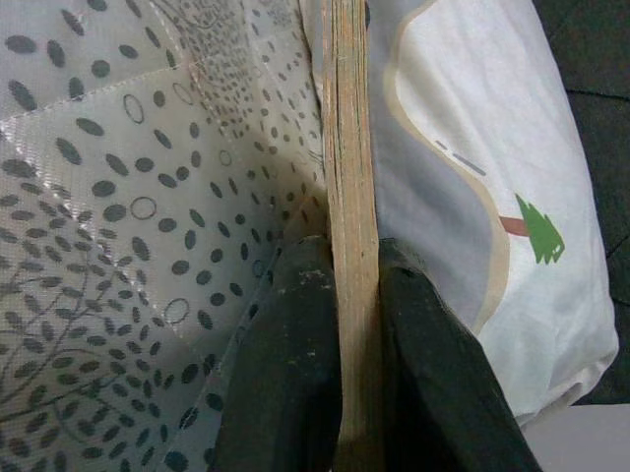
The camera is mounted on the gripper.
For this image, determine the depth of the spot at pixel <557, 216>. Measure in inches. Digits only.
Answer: 8.2
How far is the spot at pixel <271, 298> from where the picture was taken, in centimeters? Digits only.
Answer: 7.0
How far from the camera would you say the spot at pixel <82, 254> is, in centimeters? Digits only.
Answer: 10.0
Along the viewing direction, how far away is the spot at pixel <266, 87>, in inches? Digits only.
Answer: 8.2
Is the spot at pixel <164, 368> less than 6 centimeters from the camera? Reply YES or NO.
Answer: NO.
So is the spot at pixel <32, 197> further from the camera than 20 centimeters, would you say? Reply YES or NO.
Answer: NO.
